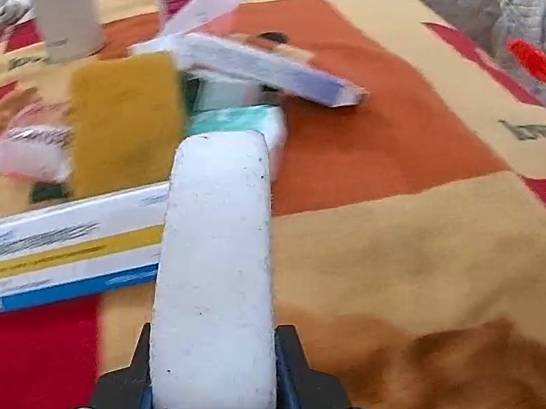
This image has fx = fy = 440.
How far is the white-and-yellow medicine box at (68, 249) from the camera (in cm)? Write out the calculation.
True span: about 4.5 cm
Edges: (59, 204), (79, 297)
Apparent span = sqrt((79 - 59)^2 + (297 - 204)^2) = 95 px
Distance from the camera = focal length * true span / apparent span = 440 * 4.5 / 95 = 20.8 cm
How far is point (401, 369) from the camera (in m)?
0.168
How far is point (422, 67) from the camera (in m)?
0.322
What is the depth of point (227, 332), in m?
0.097
